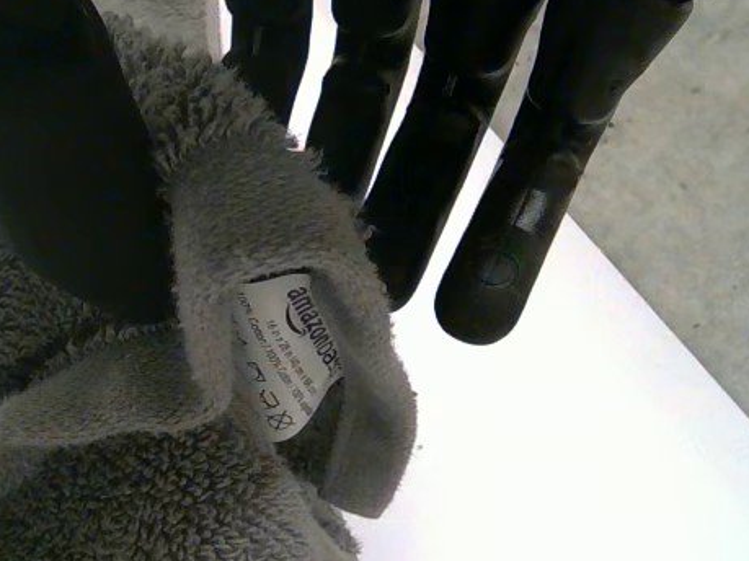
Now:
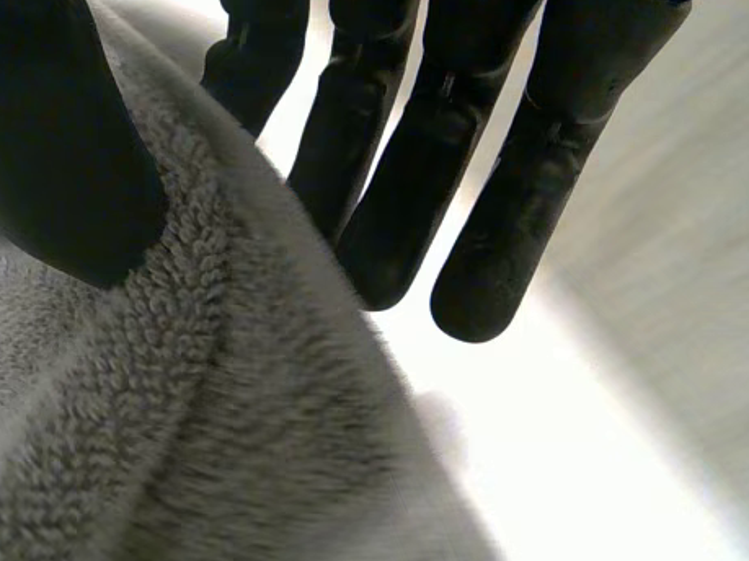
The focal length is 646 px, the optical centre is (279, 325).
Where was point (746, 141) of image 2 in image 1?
out of view
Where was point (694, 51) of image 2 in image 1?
out of view
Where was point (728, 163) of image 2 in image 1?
out of view
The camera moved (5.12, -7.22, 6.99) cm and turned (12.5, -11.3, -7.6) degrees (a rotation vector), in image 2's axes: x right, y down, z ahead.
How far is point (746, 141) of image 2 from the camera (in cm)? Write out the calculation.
Same point in image 1: out of view, so can't triangulate
Depth by eye: about 47.1 cm
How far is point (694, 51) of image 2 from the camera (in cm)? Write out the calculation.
Same point in image 1: out of view, so can't triangulate
Depth by eye: about 49.5 cm
